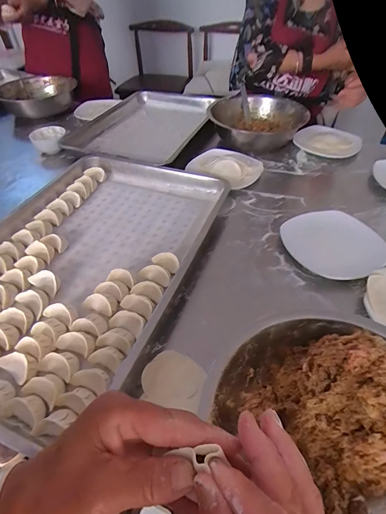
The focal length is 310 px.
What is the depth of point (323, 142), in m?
0.897
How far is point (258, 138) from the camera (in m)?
0.905
